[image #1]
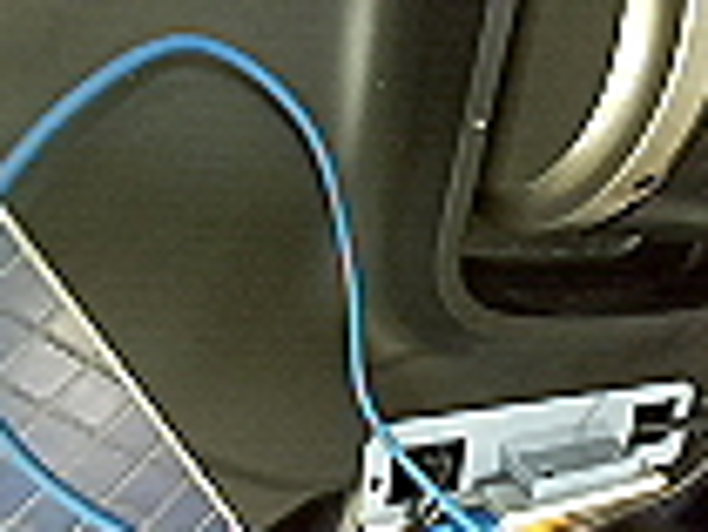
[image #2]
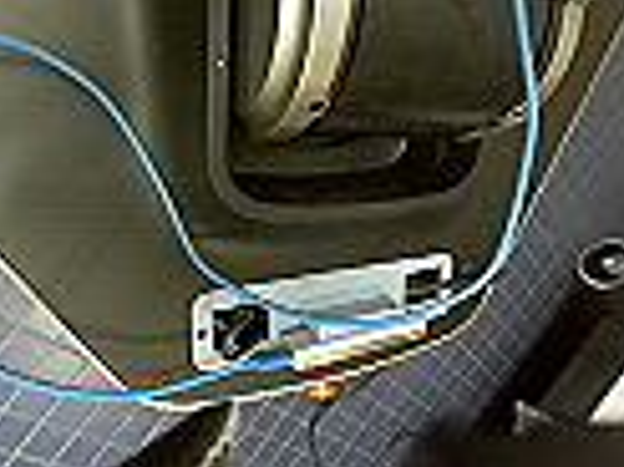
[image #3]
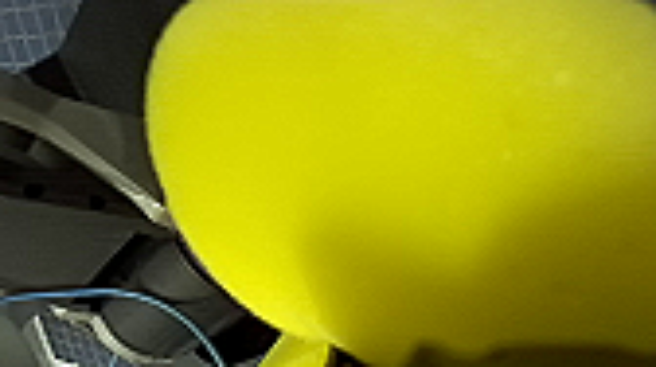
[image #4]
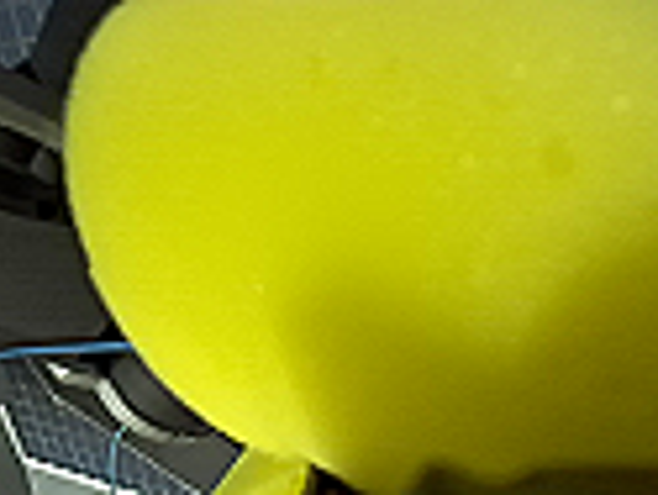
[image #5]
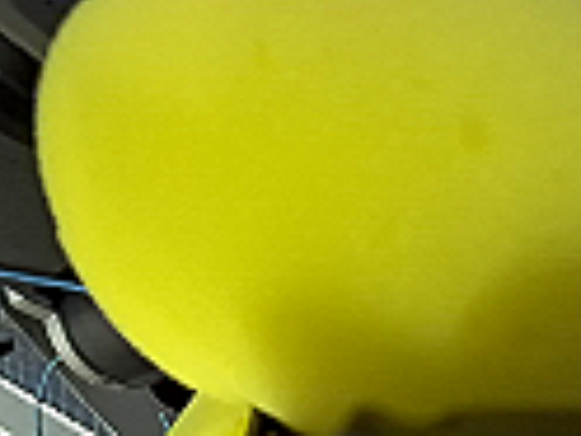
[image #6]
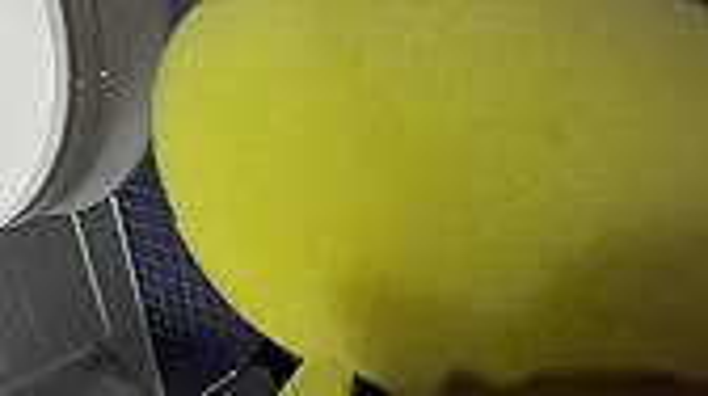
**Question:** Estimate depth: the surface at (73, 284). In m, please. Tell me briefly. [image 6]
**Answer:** It's 0.951 metres away.

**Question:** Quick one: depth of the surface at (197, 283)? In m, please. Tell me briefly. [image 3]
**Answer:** Depth: 0.229 metres.

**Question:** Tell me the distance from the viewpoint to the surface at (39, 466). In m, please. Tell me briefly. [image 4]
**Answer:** Maybe 1.256 metres.

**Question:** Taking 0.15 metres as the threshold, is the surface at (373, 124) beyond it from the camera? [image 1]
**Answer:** Yes

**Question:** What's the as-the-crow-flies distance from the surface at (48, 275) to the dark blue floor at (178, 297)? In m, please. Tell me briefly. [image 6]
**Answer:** The distance is about 0.307 metres.

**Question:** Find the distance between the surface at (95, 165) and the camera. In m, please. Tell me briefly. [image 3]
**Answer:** About 0.206 metres.

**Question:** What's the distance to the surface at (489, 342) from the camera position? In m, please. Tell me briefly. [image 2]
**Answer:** I'd estimate 1.058 metres.

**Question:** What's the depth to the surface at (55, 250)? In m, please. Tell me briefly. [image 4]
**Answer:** Roughly 0.227 metres.

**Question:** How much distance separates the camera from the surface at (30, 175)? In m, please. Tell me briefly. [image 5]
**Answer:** About 0.184 metres.

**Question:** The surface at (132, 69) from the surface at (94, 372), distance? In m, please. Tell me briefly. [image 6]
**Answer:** It comes to 1.077 metres.

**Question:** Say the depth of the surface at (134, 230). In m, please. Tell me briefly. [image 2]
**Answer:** Looks like 0.243 metres.

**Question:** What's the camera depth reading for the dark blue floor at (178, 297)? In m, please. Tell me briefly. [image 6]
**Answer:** Roughly 1.038 metres from the viewpoint.

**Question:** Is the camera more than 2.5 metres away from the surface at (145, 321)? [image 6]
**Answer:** No

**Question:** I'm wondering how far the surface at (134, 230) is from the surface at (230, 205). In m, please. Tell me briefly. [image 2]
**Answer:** It comes to 0.055 metres.

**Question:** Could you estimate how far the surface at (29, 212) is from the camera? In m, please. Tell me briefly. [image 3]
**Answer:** It's about 0.192 metres away.

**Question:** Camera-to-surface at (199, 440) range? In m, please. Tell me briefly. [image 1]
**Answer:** Close to 0.221 metres.

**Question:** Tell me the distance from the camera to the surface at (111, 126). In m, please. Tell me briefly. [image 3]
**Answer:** Its depth is about 0.221 metres.

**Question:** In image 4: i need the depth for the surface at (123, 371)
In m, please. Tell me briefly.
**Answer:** Looks like 0.298 metres.

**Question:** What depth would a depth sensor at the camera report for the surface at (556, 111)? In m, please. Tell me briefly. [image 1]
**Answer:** Its depth is about 0.181 metres.

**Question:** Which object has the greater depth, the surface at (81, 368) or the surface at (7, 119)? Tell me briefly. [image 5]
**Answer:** I'd go with the surface at (81, 368).

